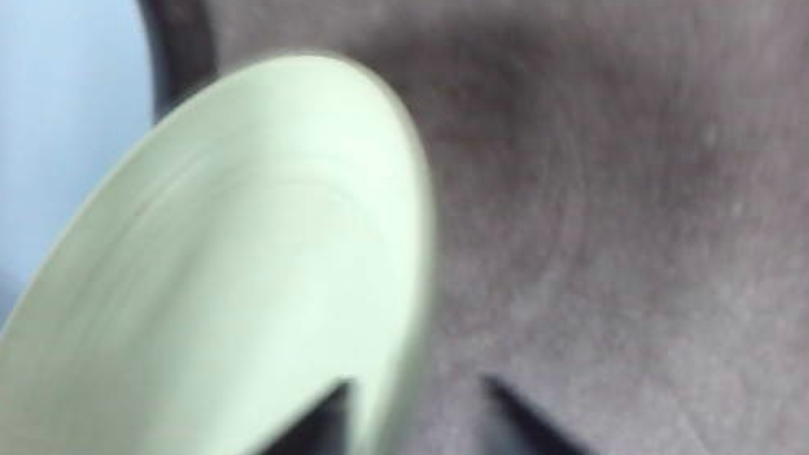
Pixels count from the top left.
Which side border of the image, right or left, has more space between it and the green plate located at (210, 321)?
[A] right
[B] left
Answer: [A] right
Splitting the photo down the middle, which half would be wrong to throw away if the blue plate located at (13, 90) is needed, right or left?
[A] left
[B] right
Answer: [A] left
Suppose the right side of the image were blacked out. Would the blue plate located at (13, 90) be hidden?
[A] no
[B] yes
Answer: [A] no
